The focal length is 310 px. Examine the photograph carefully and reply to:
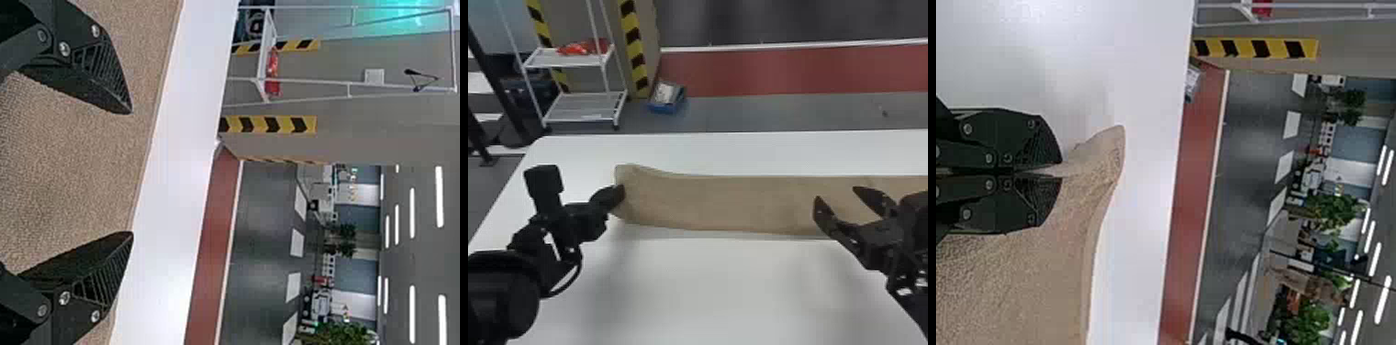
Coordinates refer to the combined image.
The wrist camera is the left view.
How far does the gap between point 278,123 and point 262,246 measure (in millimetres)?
2519

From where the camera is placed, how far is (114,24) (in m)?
0.305

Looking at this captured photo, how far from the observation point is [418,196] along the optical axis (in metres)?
7.203

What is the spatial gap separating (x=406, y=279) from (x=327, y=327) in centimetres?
248.6

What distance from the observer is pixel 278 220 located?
5136 mm

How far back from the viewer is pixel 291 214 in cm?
627.6

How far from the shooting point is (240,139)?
246.6 centimetres

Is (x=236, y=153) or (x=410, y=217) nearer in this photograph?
(x=236, y=153)

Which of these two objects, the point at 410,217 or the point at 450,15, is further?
the point at 410,217

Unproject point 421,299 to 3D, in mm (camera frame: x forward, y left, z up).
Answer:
(6427, -4119, -2734)

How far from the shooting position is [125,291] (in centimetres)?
34.4

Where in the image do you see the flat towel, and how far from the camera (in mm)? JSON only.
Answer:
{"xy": [68, 165], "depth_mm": 264}

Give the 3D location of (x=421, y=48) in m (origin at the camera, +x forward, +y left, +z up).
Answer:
(1.954, -1.256, 0.814)

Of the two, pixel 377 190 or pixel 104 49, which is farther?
pixel 377 190

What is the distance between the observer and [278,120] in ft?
7.152

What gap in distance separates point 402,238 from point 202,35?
1007.7 centimetres

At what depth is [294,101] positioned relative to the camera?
206.7 centimetres

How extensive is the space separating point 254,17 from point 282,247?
4.114 m
